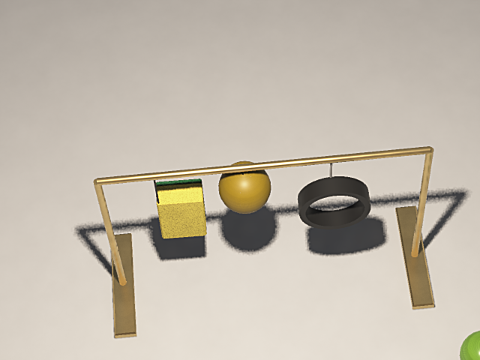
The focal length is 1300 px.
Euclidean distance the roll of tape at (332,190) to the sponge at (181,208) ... 0.2 metres.
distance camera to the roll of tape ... 1.6 metres.
